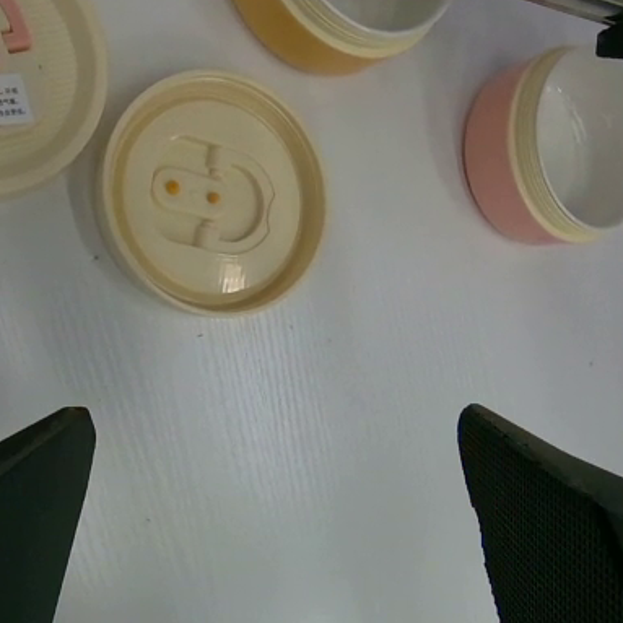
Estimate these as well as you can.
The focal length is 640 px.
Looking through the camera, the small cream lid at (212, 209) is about 12.2 inches away.
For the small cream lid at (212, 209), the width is 4.6 inches.
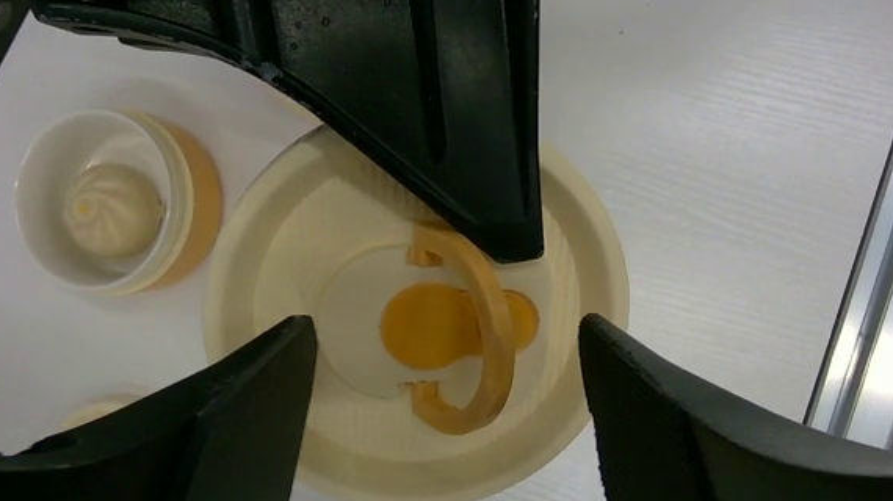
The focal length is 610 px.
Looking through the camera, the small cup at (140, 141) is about 15.0 inches away.
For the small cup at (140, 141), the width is 4.8 inches.
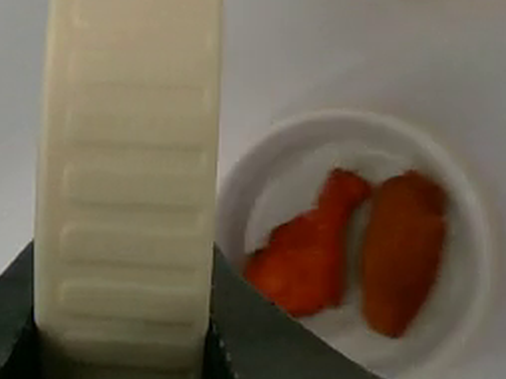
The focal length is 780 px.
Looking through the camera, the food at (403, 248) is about 12.3 inches away.
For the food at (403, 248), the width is 1.2 inches.
